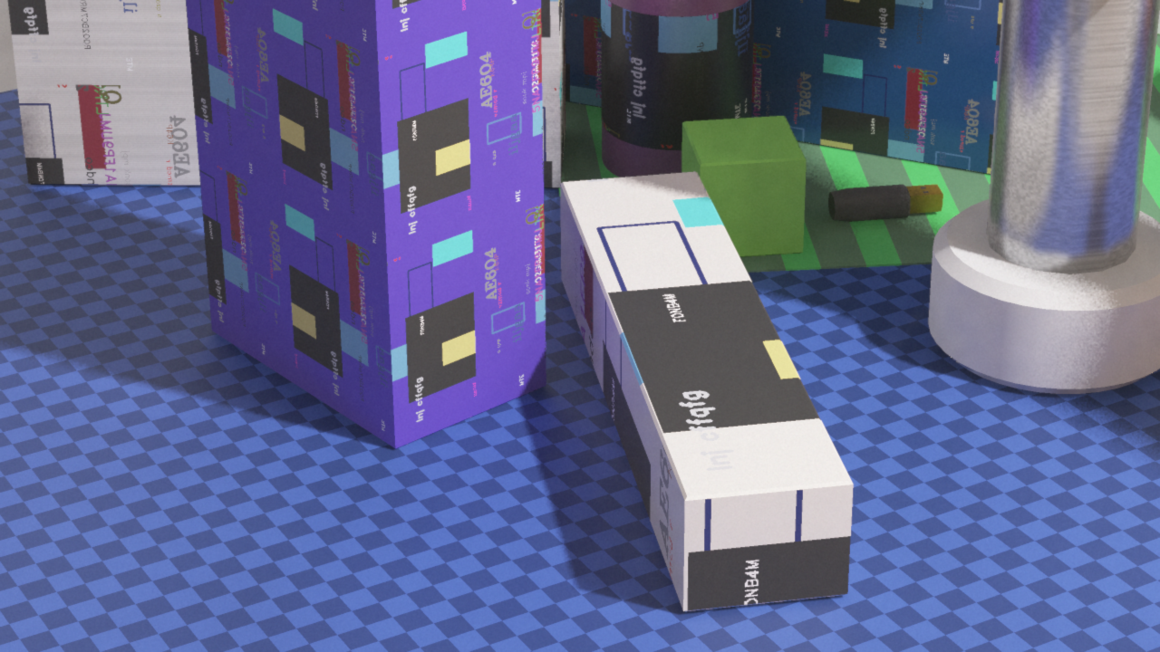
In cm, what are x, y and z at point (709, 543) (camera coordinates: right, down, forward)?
(3.4, 5.8, 72.4)

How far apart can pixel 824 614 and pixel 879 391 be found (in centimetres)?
12.3

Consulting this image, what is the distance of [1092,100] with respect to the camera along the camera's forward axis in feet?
2.641

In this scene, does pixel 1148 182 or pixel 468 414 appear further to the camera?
pixel 1148 182

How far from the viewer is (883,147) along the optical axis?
98.7cm

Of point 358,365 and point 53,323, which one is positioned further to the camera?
point 53,323

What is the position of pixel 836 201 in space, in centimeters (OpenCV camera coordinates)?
(8.8, -4.3, 93.7)

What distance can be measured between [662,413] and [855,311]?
15.0cm

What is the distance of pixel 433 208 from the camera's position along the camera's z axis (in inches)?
30.90

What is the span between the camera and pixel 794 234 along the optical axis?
3.008 feet

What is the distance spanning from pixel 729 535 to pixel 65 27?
0.347 metres

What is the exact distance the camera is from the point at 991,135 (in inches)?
38.08

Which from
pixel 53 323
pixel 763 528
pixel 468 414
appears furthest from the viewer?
pixel 53 323

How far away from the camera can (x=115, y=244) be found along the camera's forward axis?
932 mm

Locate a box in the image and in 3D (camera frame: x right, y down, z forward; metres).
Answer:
(703, 396), at (0.035, 0.020, 0.763)

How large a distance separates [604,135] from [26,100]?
0.204m

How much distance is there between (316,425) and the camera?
32.44 inches

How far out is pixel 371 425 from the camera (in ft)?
2.679
